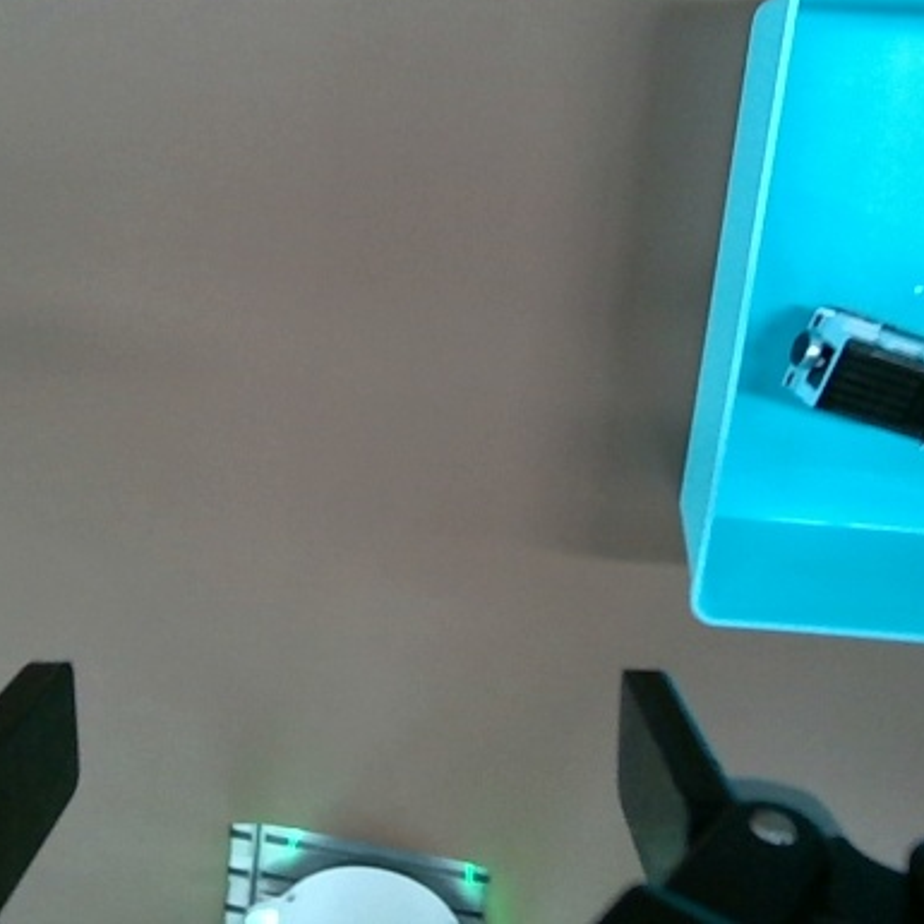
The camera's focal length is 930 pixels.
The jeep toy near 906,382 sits 38 cm from the gripper's fingertips.
